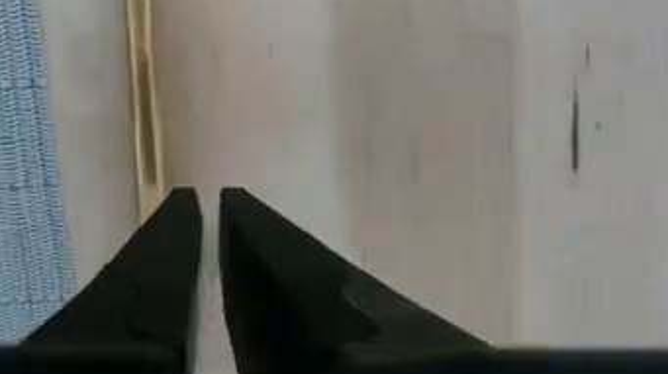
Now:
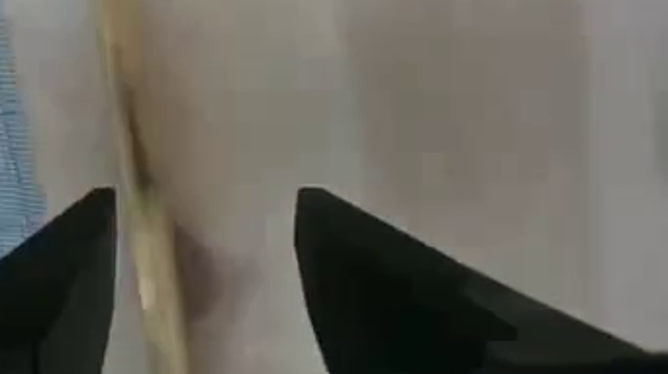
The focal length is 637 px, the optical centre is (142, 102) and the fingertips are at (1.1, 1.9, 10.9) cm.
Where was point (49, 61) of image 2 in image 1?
[77, 45]
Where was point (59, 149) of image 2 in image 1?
[78, 121]
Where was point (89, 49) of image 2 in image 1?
[112, 37]
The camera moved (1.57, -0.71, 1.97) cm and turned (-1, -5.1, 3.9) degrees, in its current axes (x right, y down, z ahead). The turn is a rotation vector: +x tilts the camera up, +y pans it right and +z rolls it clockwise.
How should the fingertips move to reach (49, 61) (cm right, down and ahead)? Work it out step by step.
In image 1: (77, 45)
Lens distortion: small
With the camera's turn undone = (77, 45) rotated by (1, 5.1, -3.9) degrees = (130, 37)
Shift in x = 130 − 49 = 81 px
Pixels from centre = 130 − 142 = -12 px
Depth = (focal length × move right − pixels from centre × move ahead) / shift = (637 × 1.57 − (-12) × 1.97) / 81 = (1000.09 − (-23.64)) / 81 = 1023.73 / 81 = 12.6 cm
Right of the camera = (x − centre x) × depth / focal length = (49 − 142) × 12.6 / 637 = -1.8 cm
Down from the camera = (y − centre y) × depth / focal length = (61 − 102) × 12.6 / 637 = -0.8 cm
Offset = (right, down, depth) − fingertips = (-1.8, -0.8, 12.6) − (1.1, 1.9, 10.9) = (-2.9, -2.7, 1.7) cm
Is that point where the fingertips would close? no
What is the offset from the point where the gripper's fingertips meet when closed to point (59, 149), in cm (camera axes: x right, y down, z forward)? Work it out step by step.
In image 1: (78, 121)
Lens distortion: small
With the camera's turn undone = (78, 121) rotated by (1, 5.1, -3.9) degrees = (136, 112)
Shift in x = 136 − 59 = 77 px
Pixels from centre = 136 − 142 = -6 px
Depth = (focal length × move right − pixels from centre × move ahead) / shift = (637 × 1.57 − (-6) × 1.97) / 77 = (1000.09 − (-11.82)) / 77 = 1011.91 / 77 = 13.1 cm
Right of the camera = (x − centre x) × depth / focal length = (59 − 142) × 13.1 / 637 = -1.7 cm
Down from the camera = (y − centre y) × depth / focal length = (149 − 102) × 13.1 / 637 = 1.0 cm
Offset = (right, down, depth) − fingertips = (-1.7, 1.0, 13.1) − (1.1, 1.9, 10.9) = (-2.8, -0.9, 2.2) cm
Is that point where the fingertips would close? no
